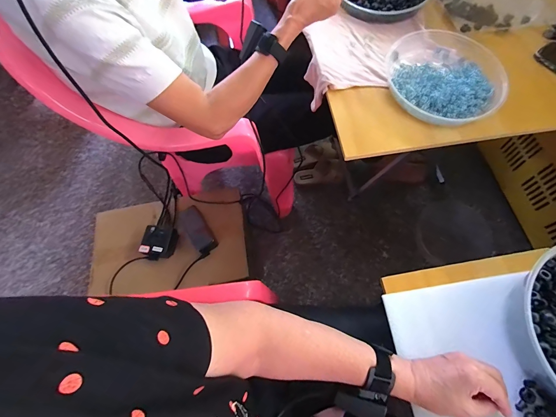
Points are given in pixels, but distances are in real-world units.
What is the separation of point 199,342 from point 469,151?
1155 mm

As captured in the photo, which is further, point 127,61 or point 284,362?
point 127,61

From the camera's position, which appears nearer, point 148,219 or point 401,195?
point 148,219

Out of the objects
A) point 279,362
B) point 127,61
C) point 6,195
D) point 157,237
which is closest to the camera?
point 279,362

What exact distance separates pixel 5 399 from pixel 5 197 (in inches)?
63.71

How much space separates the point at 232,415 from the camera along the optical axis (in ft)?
0.918

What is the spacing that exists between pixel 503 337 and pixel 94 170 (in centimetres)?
152.7

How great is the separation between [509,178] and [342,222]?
0.601 metres

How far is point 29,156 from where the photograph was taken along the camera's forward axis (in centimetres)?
157.0

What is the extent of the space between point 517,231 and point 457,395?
0.829 meters

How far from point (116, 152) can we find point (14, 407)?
142.0 centimetres

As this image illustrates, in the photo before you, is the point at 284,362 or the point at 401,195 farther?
the point at 401,195

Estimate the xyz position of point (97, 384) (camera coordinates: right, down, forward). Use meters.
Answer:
(-0.103, 0.101, 0.184)

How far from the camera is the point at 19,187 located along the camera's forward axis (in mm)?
1456

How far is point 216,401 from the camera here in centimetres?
27.2

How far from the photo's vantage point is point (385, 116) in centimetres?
57.5

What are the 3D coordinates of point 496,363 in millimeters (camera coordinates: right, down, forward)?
(327, 230, 421)

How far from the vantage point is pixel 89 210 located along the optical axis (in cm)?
126.6

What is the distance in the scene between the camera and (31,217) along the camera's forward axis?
1.282 m

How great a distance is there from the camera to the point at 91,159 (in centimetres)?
140.3

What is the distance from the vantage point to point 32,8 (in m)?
0.438

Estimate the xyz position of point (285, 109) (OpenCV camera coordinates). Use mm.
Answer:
(23, -274, 799)

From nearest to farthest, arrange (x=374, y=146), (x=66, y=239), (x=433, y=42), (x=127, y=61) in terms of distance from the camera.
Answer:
(x=127, y=61) → (x=374, y=146) → (x=433, y=42) → (x=66, y=239)
